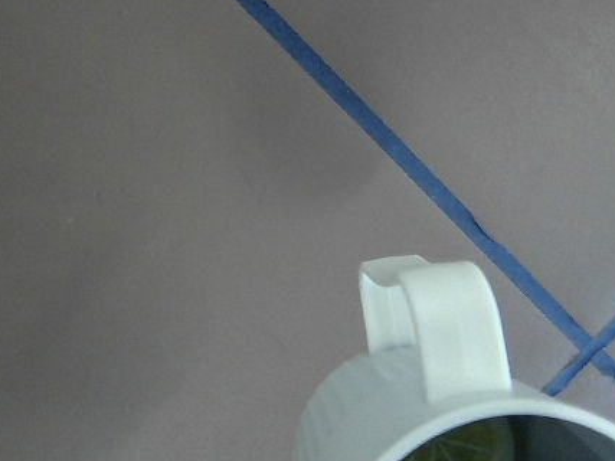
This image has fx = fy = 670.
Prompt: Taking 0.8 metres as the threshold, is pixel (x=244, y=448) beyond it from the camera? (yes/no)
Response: No.

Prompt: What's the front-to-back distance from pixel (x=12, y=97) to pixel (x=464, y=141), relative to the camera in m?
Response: 0.048

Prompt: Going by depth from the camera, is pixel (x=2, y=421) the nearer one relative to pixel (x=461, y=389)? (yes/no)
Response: No.

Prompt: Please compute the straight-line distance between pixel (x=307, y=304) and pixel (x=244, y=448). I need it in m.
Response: 0.085

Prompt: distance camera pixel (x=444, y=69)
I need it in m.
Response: 0.340

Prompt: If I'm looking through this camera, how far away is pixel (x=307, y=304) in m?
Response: 0.352

